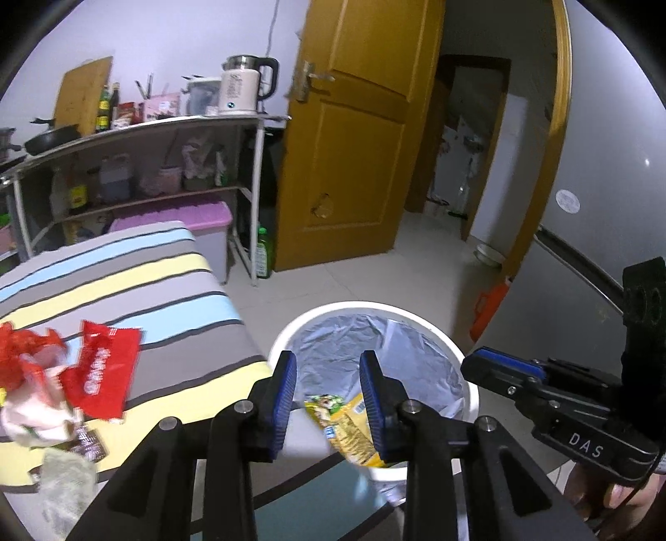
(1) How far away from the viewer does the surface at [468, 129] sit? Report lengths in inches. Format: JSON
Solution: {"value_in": 99.9}
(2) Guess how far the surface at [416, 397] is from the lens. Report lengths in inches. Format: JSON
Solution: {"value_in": 13.3}
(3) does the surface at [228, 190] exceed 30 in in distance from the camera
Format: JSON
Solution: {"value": true}
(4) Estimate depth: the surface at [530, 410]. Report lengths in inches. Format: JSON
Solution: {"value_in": 3.4}
